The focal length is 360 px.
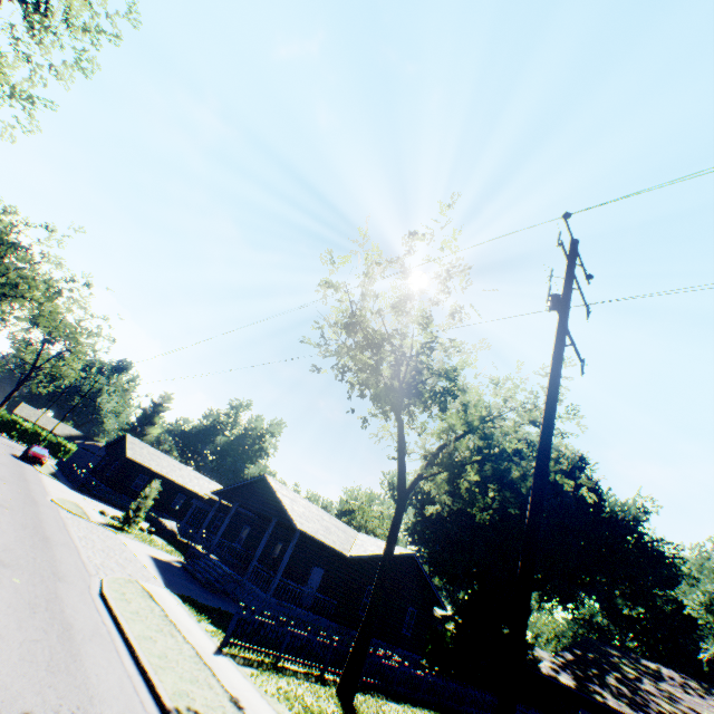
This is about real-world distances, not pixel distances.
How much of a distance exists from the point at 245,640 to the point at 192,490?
107 ft

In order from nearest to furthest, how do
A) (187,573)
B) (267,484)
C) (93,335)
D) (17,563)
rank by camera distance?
(17,563), (187,573), (267,484), (93,335)

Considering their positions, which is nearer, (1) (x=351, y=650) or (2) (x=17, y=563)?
(2) (x=17, y=563)

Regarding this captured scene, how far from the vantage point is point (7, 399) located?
64562mm

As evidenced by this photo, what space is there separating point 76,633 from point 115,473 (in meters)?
36.1

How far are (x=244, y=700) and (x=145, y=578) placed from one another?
9.09m

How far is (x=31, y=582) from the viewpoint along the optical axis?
948 centimetres

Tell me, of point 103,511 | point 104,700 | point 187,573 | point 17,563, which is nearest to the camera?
point 104,700

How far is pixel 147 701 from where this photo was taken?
22.7ft

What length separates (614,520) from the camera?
123 feet

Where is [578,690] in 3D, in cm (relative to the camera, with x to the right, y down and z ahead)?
(752, 1130, 1212)

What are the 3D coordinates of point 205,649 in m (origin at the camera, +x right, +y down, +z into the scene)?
(-4.46, 8.63, 10.52)

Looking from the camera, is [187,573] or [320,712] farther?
[187,573]

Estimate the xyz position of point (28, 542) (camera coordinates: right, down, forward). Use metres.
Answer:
(-11.39, 6.44, 12.38)

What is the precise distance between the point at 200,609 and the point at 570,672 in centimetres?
1454

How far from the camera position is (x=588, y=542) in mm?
38594

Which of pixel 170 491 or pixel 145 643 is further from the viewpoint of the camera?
pixel 170 491

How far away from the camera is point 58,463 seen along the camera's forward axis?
46.1 m

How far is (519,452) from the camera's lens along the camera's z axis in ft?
126

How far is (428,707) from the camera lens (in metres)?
17.3

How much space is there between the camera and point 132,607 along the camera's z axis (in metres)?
10.9

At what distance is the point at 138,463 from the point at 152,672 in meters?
37.4

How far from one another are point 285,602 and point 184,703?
42.4 feet
